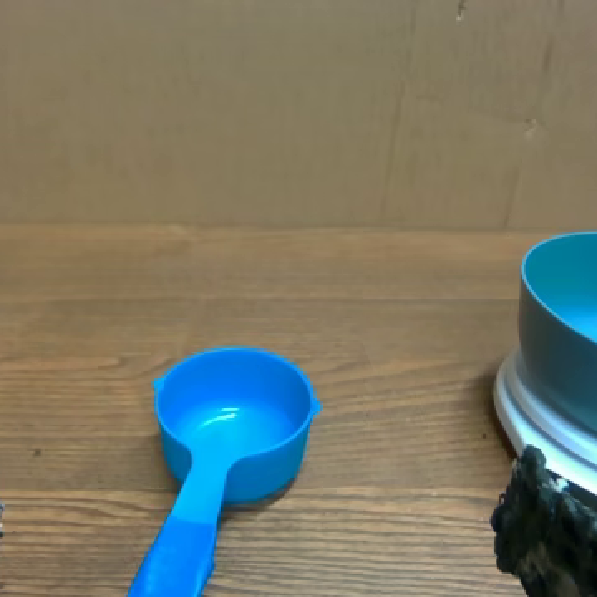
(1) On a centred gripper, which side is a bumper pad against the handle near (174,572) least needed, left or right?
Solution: right
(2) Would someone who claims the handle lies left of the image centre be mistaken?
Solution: no
